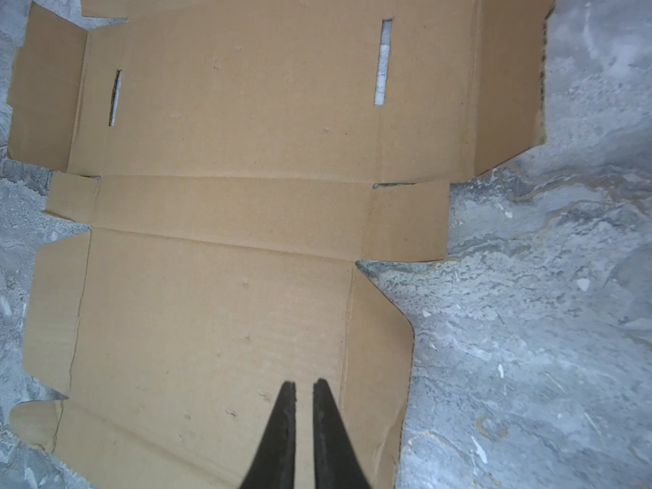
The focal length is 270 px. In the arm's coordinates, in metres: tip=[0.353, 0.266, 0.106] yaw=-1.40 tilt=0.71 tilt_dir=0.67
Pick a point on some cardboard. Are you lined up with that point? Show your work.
Cardboard: pixel (205, 330)
Where the gripper would land, going straight down: (353, 342)
Error right in the picture ≈ -0.119 m
Error up in the picture ≈ 0.001 m
Picture right, in the arm's axes = (cos(yaw), sin(yaw)) = (cos(-1.40), sin(-1.40)) = (0.170, -0.985)
Picture up, in the arm's axes = (-sin(yaw), cos(yaw)) = (0.985, 0.170)
Move = error right × picture right + error up × picture up = -0.119 × (0.170, -0.985) + 0.001 × (0.985, 0.170) = (-0.019, 0.117) m
Goal = tip + move = (0.353, 0.266) + (-0.019, 0.117) = (0.334, 0.383) m
Length of the move = √((-0.019)² + 0.117²) = 0.119 m
Lined up (within 0.02 m)? 0.119 ≥ 0.02, so no
